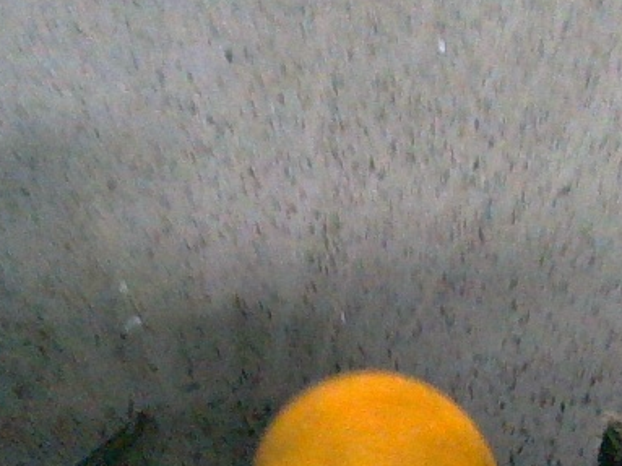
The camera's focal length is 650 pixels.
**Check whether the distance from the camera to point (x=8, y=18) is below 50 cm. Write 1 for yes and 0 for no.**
1

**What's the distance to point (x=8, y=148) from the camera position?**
Approx. 20.0 cm.

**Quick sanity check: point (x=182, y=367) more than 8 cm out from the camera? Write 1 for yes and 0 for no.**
1

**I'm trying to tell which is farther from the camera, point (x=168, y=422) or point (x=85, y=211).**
Point (x=85, y=211).

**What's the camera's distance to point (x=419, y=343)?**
Approx. 17.7 cm.

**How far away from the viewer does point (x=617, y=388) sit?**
Approx. 17.5 cm.

